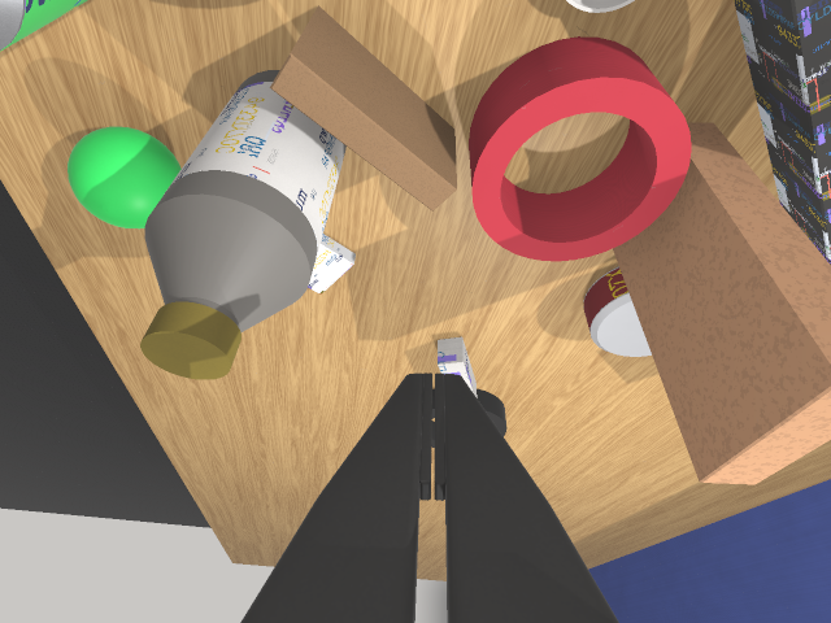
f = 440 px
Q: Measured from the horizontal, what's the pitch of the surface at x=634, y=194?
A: 90 deg
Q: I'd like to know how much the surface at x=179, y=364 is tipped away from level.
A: 0 deg
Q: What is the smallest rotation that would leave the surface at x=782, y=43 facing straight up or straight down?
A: 90 deg
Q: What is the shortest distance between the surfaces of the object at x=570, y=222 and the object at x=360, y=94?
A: 0.9 cm
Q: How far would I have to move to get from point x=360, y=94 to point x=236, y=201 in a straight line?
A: 7.6 cm
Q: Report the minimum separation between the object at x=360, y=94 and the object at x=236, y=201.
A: 1.4 cm
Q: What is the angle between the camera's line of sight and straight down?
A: 50 deg
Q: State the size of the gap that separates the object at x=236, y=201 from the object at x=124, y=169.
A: 3.1 cm
